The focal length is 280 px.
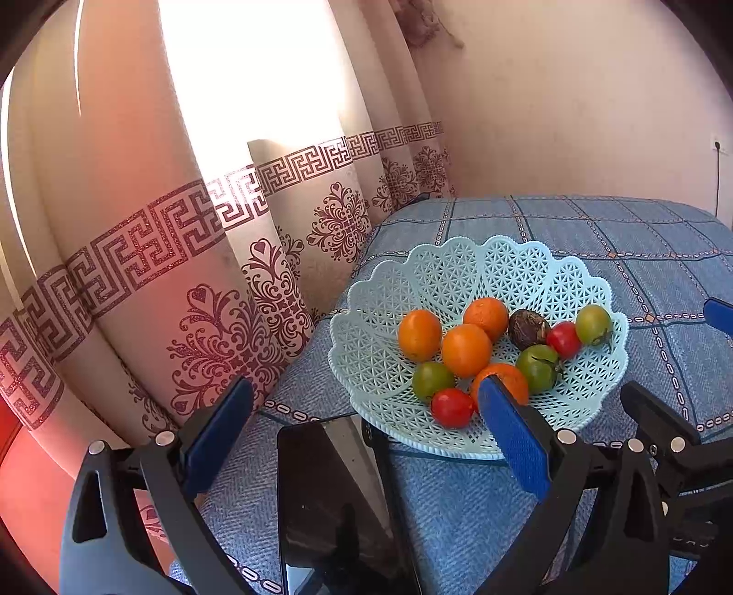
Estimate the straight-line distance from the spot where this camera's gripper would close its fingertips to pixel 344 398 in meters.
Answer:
0.091

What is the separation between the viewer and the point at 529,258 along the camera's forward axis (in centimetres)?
22.9

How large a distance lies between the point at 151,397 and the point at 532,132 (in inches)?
50.66

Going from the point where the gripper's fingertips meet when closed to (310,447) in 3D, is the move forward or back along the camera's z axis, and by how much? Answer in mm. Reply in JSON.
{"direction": "forward", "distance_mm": 43}

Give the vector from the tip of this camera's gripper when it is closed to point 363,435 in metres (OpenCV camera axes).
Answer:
(0.001, 0.056, 0.043)

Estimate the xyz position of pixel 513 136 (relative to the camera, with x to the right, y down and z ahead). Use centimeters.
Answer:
(59.3, -65.0, 86.6)

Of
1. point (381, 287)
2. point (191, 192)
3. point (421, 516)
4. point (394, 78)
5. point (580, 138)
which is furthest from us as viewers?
point (580, 138)

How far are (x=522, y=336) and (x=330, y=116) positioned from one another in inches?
16.13

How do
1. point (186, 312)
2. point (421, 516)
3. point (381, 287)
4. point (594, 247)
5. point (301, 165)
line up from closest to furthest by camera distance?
1. point (421, 516)
2. point (186, 312)
3. point (381, 287)
4. point (594, 247)
5. point (301, 165)

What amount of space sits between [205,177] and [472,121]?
42.96 inches

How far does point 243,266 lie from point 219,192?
2.87 inches

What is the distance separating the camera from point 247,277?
252 millimetres

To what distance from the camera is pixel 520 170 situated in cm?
93.4

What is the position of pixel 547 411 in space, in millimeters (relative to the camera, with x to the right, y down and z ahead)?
(113, 68, 137)

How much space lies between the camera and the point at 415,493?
0.446ft

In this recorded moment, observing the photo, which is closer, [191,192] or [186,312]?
[191,192]

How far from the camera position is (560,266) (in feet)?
0.659

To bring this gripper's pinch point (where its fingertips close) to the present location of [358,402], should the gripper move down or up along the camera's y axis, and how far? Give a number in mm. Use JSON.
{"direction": "down", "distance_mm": 21}

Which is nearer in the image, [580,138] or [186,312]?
[186,312]

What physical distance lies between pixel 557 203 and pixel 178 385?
622 millimetres

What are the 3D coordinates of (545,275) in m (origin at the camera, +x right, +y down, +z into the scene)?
(0.163, -0.022, 0.216)

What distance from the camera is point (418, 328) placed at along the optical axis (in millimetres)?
209

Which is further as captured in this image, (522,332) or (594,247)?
(594,247)

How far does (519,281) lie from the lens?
23.6 centimetres

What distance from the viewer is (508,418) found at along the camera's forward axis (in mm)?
81

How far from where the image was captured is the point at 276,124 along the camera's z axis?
1.136ft

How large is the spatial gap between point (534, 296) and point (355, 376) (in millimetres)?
172
